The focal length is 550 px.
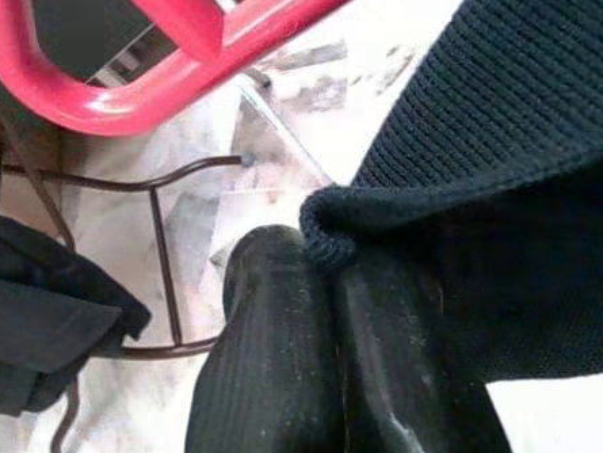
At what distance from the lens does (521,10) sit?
2.49 inches

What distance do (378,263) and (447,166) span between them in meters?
0.015

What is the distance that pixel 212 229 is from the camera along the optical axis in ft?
3.531

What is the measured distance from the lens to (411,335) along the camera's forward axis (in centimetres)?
6.2

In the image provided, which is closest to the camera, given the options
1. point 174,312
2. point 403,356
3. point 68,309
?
point 403,356

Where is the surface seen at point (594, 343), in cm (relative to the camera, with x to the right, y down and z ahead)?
(5.2, 2.1, 9.8)

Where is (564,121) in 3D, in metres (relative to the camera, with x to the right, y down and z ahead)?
(0.030, -0.012, 0.063)

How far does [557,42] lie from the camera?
62 mm

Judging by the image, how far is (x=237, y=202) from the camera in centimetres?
107.3

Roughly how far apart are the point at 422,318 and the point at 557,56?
34mm

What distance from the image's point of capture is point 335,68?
1.121m

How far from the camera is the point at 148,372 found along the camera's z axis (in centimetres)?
98.0

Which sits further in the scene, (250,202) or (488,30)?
(250,202)

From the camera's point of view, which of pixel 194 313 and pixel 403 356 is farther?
pixel 194 313

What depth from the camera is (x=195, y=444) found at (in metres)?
0.057

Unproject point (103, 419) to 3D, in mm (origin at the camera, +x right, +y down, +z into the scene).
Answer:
(-359, 352, 977)

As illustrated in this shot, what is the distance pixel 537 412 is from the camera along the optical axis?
2.172 feet

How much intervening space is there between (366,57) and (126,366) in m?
0.758

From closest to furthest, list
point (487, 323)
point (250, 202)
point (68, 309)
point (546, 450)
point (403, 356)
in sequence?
point (403, 356) < point (487, 323) < point (68, 309) < point (546, 450) < point (250, 202)

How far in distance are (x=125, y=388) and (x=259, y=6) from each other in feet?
3.311

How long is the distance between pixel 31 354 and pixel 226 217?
2.219 ft

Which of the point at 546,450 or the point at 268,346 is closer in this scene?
the point at 268,346

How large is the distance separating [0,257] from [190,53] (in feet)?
1.091
